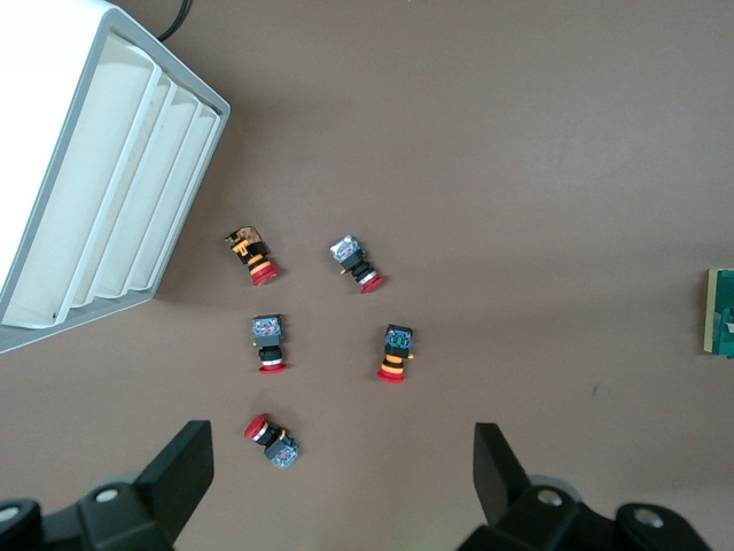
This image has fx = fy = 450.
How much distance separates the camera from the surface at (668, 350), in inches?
25.4 in

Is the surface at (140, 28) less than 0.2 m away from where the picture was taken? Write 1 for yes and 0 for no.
0

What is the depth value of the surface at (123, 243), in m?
0.492 m

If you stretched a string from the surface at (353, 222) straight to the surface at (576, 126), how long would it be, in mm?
330 mm

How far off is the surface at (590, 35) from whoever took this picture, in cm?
58.7 cm

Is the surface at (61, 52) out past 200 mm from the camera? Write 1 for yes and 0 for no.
1

